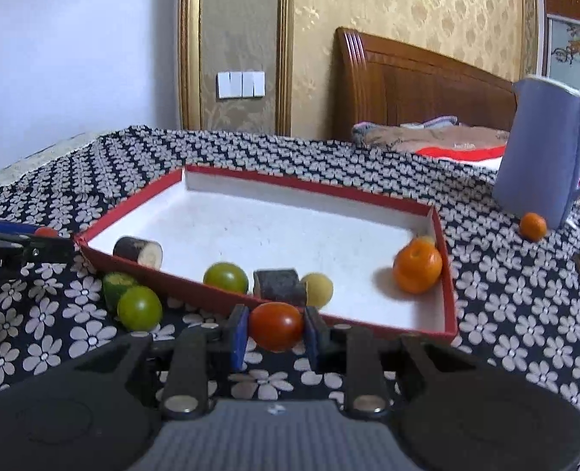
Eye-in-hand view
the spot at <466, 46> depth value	1.498 m
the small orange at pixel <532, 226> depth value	0.349 m
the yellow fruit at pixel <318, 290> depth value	0.231 m
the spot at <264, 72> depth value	1.049 m
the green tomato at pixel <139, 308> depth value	0.202 m
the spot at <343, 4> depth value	1.078 m
